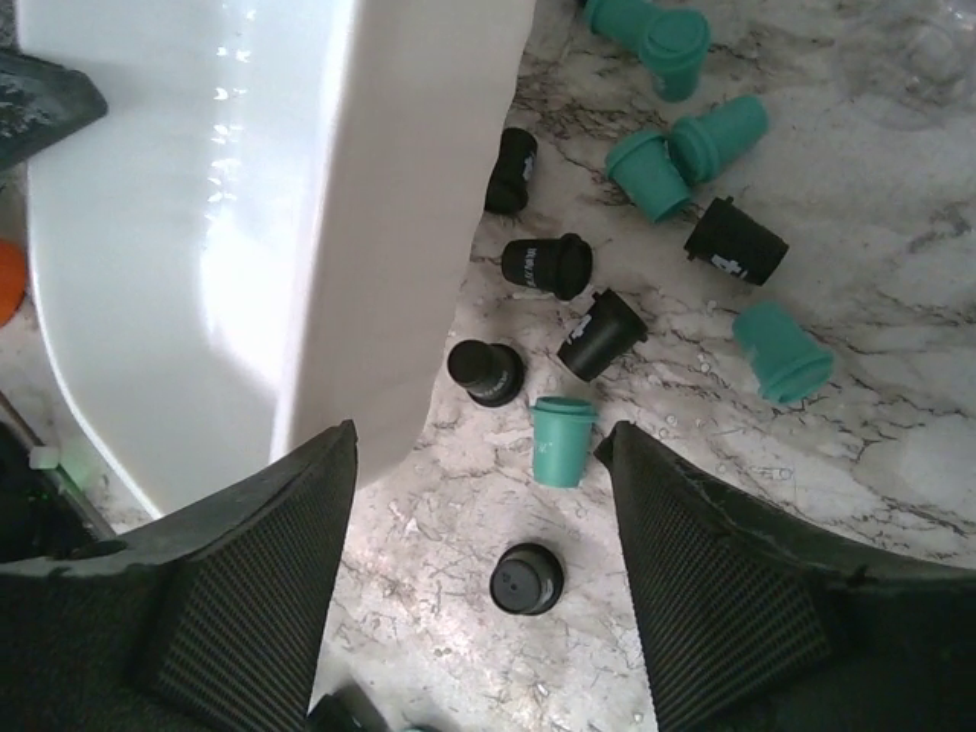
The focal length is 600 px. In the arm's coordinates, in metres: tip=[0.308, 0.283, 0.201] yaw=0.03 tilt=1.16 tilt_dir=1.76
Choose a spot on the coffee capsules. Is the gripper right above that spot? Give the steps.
Coffee capsules: at (561, 439)
Where the gripper would land: (599, 485)
Error right in the image ≈ -0.012 m
Error up in the image ≈ 0.020 m
Image right, in the arm's axes = (cos(yaw), sin(yaw)) = (cos(0.03), sin(0.03)) = (1.000, 0.030)
Image up, in the arm's axes = (-sin(yaw), cos(yaw)) = (-0.030, 1.000)
Move = error right × image right + error up × image up = -0.012 × (1.000, 0.030) + 0.020 × (-0.030, 1.000) = (-0.013, 0.020) m
New position = tip + move = (0.308, 0.283) + (-0.013, 0.020) = (0.295, 0.303) m
Length of the move = √((-0.013)² + 0.020²) = 0.024 m
Lined up (within 0.02 m)? 0.024 ≥ 0.02, so no
